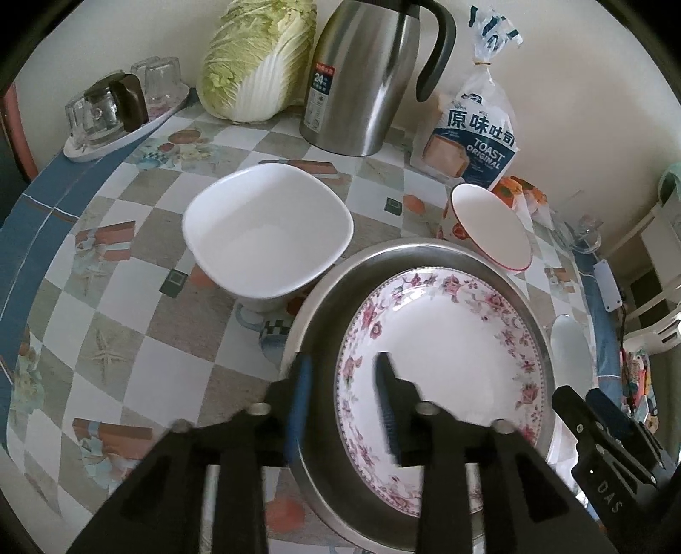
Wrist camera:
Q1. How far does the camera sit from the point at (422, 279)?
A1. 18.5 centimetres

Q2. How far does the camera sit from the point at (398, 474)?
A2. 13.1 centimetres

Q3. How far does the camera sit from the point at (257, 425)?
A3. 7.1 centimetres

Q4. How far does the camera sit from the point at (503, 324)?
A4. 19.3 centimetres

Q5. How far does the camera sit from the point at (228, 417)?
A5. 15.9 centimetres

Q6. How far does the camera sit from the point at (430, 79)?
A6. 19.0 centimetres

